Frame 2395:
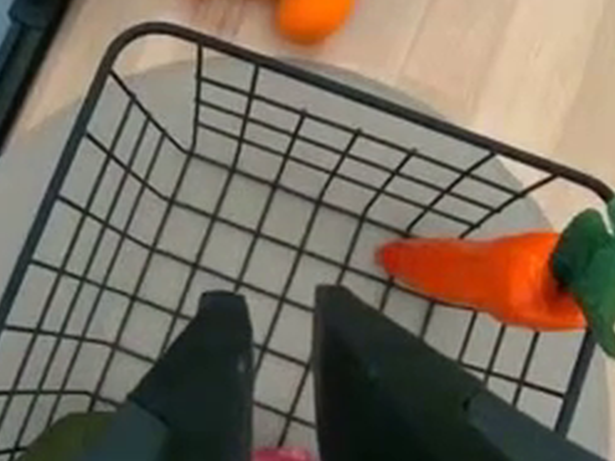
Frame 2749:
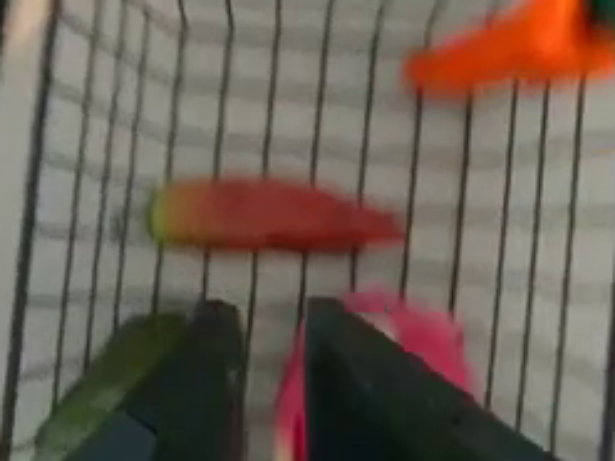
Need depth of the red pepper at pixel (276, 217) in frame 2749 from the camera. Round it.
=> Approximately 16in
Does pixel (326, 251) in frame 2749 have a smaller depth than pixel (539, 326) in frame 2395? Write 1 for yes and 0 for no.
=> 0
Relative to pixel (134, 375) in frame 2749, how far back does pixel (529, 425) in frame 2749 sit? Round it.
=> Approximately 4in
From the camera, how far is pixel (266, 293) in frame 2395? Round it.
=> Approximately 17in
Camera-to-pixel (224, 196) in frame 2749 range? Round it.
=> Approximately 16in
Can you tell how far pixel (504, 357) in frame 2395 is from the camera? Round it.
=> Approximately 18in
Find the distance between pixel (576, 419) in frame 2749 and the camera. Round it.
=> Approximately 17in
